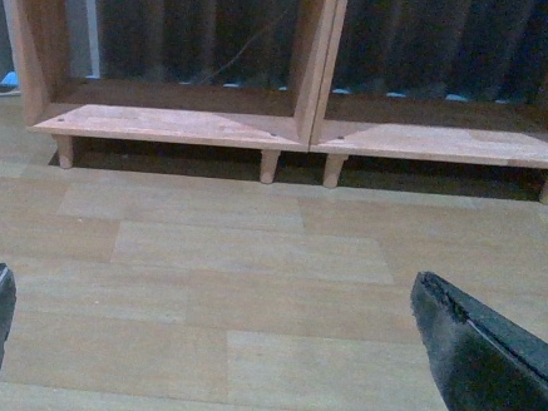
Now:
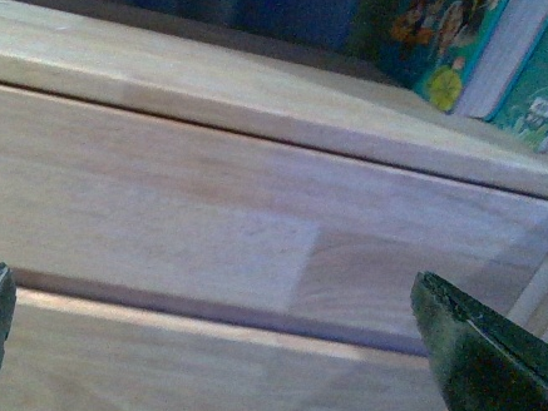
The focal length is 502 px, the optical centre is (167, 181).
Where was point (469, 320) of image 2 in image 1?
on the gripper
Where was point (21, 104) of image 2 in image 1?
out of view
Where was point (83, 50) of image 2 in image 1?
out of view
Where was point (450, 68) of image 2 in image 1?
out of view
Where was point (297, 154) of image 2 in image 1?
out of view
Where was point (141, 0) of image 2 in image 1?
out of view
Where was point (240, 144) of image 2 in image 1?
out of view
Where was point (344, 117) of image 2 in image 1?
out of view
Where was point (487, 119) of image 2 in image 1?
out of view
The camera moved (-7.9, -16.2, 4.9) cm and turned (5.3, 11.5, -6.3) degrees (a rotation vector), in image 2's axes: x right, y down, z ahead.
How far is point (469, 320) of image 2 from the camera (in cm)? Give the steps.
Same point in image 1: it moves with the camera, so can't triangulate
Estimated depth ≈ 8.4 cm
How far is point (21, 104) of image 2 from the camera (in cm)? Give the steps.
Same point in image 1: out of view, so can't triangulate
Estimated depth ≈ 30.2 cm
